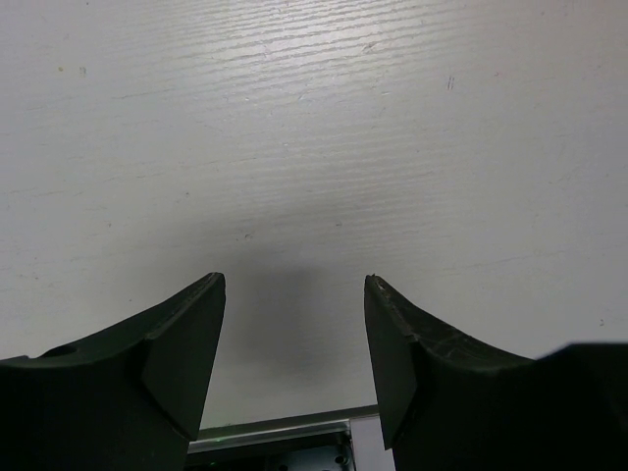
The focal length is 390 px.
Input: What's the range from the camera to the spot at (143, 440)?
Output: 3.2 in.
Input: Tell me how far into the scene the spot at (471, 250) sits, measured from the camera.
Output: 9.3 in.
Input: In this picture, how far from the camera is the spot at (443, 268)?
Output: 9.4 in.
